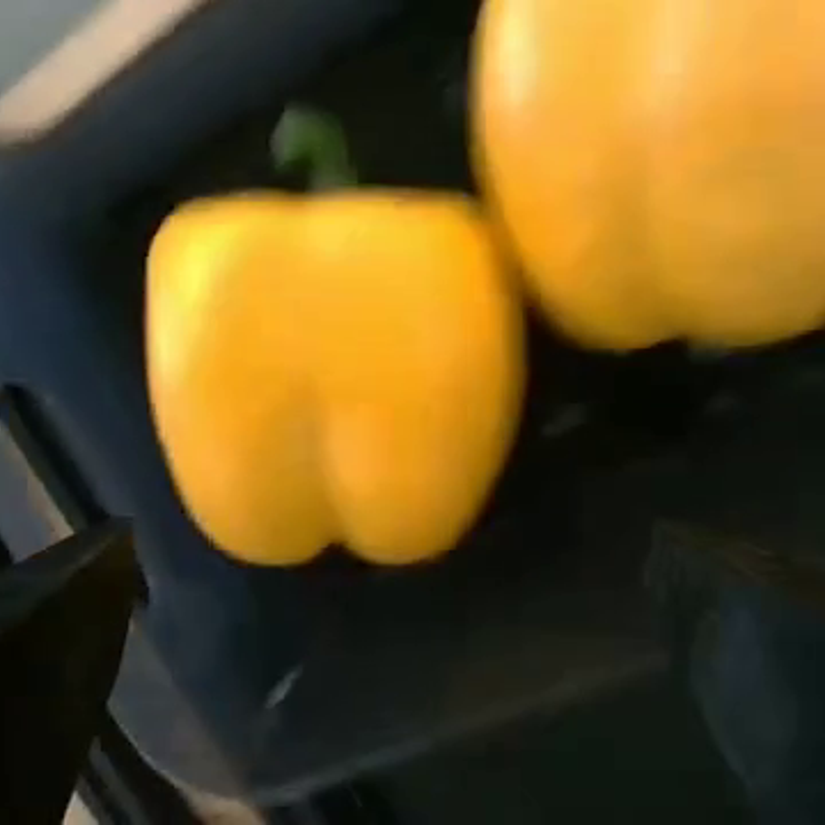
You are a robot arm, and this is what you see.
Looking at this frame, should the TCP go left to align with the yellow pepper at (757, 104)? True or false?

false

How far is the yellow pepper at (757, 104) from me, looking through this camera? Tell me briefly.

That's 115 mm.

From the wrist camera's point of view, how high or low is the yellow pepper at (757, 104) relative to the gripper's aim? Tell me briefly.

You need 62 mm up.

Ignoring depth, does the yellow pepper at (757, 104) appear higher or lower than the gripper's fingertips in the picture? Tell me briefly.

The yellow pepper at (757, 104) is higher in the picture.

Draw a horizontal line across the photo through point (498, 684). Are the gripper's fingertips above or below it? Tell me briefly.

The gripper's fingertips appear above point (498, 684) in the photo.

